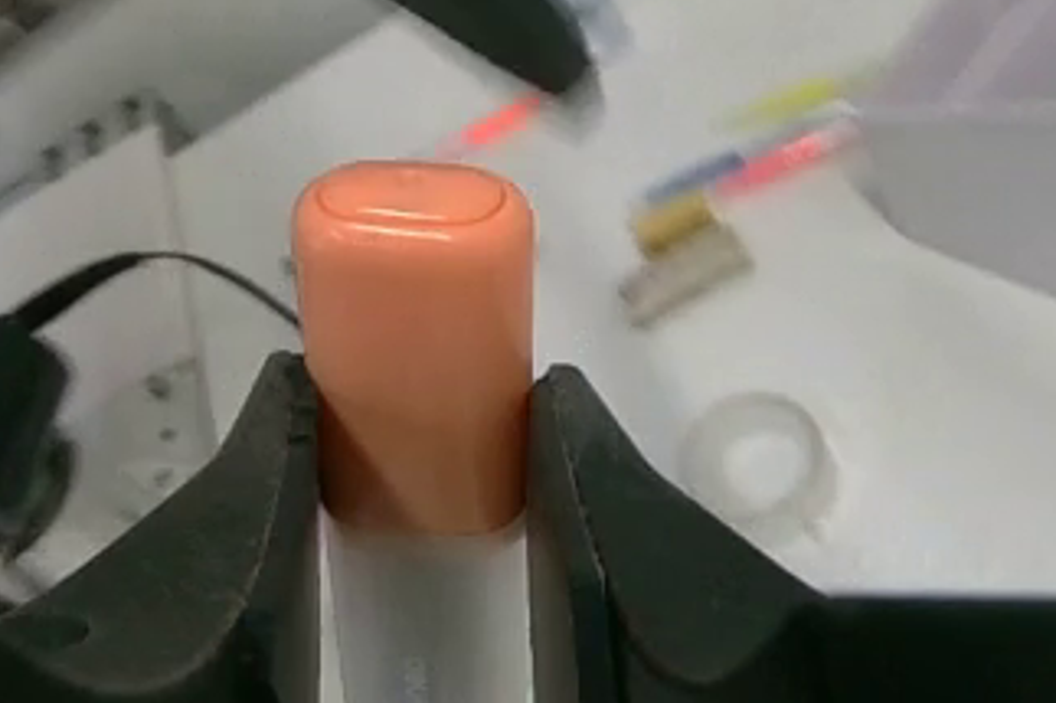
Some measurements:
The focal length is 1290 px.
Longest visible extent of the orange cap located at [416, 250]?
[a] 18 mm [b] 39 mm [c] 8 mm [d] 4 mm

b

